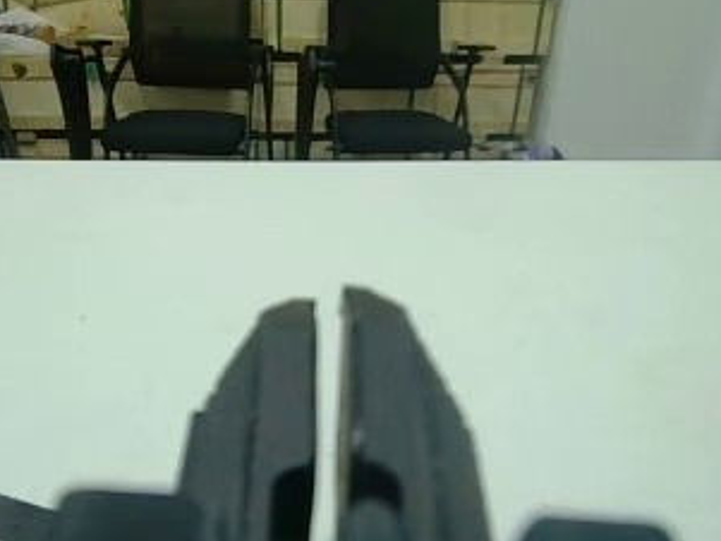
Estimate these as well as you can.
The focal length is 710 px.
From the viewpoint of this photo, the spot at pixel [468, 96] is two hundred seventy-nine centimetres away.
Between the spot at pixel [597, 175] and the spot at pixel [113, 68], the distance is two hundred twelve centimetres.
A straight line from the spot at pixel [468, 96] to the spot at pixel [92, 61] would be one hundred thirty-four centimetres long.
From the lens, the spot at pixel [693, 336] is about thirty-six centimetres away.
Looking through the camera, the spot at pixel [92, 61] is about two hundred thirty-eight centimetres away.
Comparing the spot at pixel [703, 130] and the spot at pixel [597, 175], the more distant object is the spot at pixel [703, 130].
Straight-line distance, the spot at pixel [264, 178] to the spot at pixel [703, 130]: two hundred fifty-four centimetres.
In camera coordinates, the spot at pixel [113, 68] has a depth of two hundred thirty-nine centimetres.
